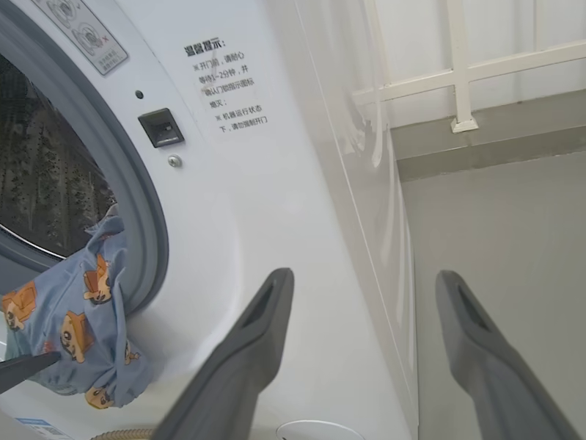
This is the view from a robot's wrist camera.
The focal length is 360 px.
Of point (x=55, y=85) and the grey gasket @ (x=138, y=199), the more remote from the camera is the grey gasket @ (x=138, y=199).
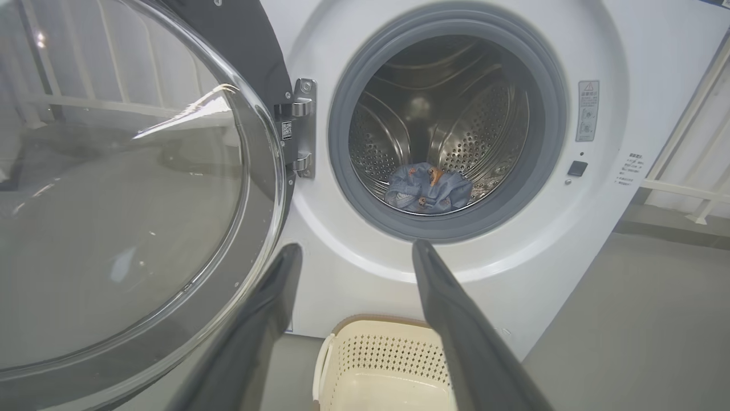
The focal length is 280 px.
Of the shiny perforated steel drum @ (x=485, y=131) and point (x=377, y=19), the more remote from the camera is the shiny perforated steel drum @ (x=485, y=131).
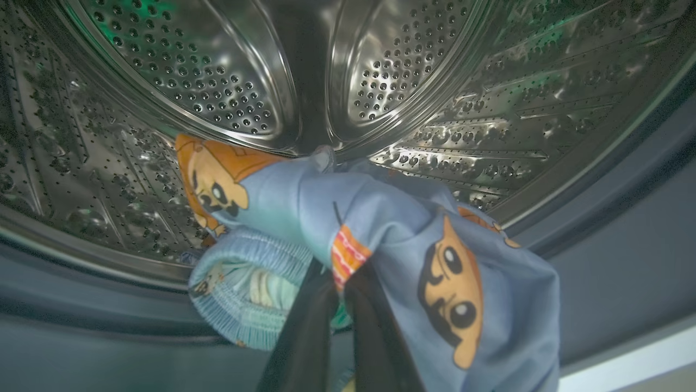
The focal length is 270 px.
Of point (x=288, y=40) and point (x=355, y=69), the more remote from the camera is point (x=355, y=69).
